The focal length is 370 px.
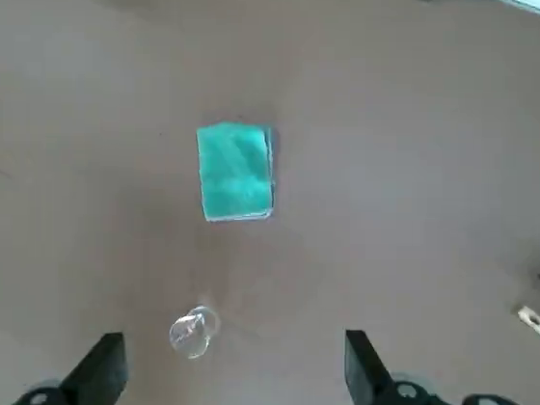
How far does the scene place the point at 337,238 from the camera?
1.899ft

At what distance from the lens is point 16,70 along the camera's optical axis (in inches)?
24.96

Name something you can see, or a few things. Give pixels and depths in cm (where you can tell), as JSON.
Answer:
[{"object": "green cloth", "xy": [235, 172], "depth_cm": 57.8}, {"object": "small beaker", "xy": [191, 331]}]

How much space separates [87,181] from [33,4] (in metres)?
0.323

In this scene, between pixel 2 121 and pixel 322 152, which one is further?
pixel 2 121

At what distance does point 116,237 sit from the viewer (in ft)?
2.032

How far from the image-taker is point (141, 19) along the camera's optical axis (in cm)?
60.7

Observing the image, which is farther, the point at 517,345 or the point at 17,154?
the point at 17,154

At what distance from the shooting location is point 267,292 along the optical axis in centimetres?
59.3

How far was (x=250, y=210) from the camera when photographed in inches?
22.96

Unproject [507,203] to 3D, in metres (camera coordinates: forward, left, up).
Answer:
(0.550, -0.346, -0.002)

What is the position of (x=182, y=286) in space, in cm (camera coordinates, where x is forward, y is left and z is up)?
(60.8, 14.3, -13.8)

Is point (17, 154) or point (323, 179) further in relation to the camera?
point (17, 154)

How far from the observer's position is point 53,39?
62.5cm

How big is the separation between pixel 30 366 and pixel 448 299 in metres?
0.709

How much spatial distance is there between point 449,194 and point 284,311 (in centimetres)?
30.7

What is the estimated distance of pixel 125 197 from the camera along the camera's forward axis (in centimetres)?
61.6

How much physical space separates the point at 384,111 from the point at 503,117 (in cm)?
16.9
